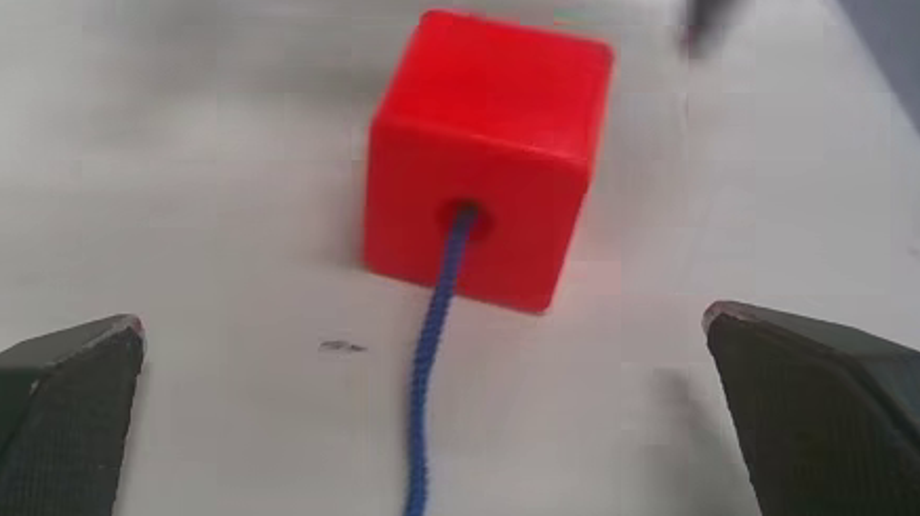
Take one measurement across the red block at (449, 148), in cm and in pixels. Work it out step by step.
Real span ≈ 2.8 cm
Edges: (369, 128), (589, 183)
Span in pixels = √((589 − 369)² + (183 − 128)²) = 227 px
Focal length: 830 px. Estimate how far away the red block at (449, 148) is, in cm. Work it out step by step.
Depth = focal length × real span / span in pixels = 830 × 2.8 / 227 = 10.2 cm
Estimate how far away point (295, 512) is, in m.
0.097
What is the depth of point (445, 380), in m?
0.111
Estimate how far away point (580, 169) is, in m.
0.101
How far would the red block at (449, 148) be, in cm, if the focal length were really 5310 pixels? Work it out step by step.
Depth = focal length × real span / span in pixels = 5310 × 2.8 / 227 = 65.5 cm
